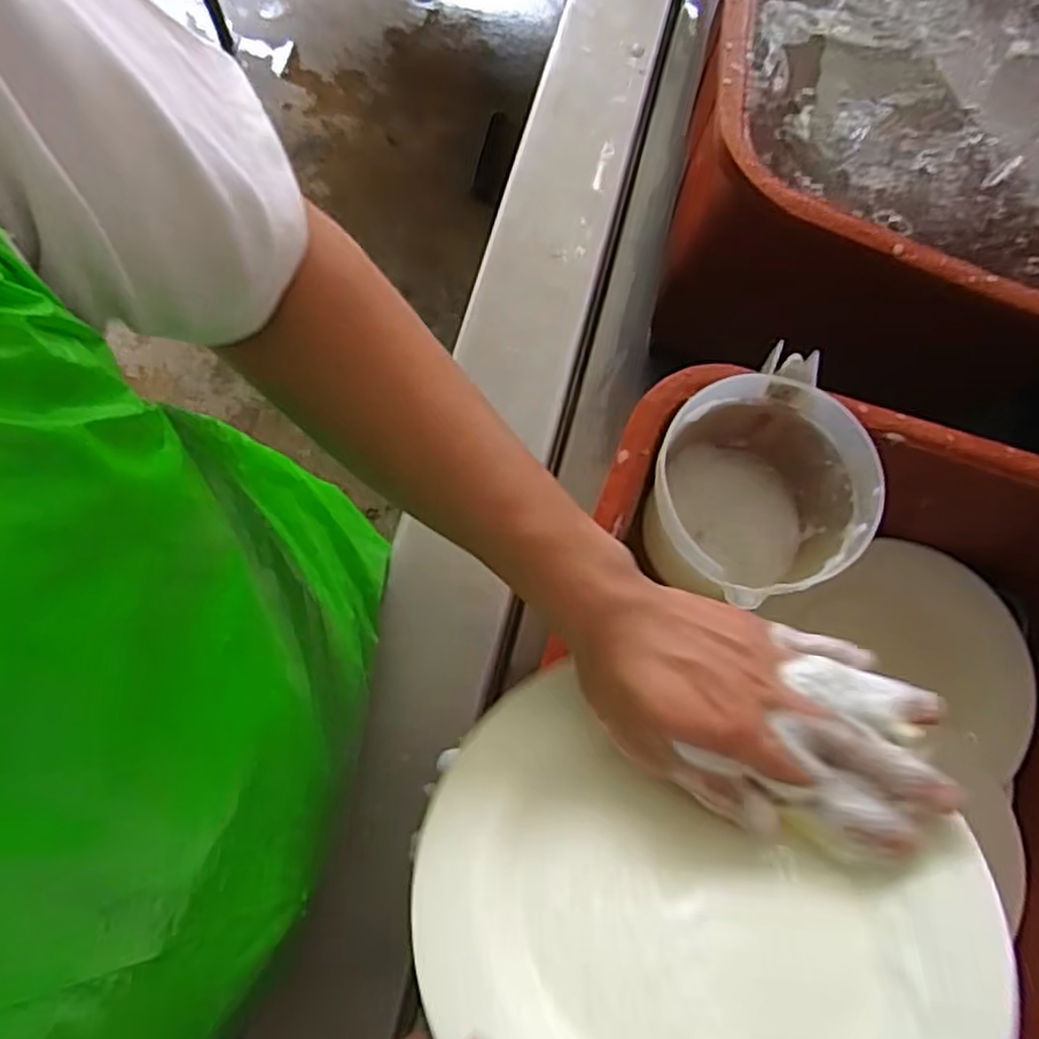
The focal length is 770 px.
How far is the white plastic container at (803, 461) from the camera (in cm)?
56.3
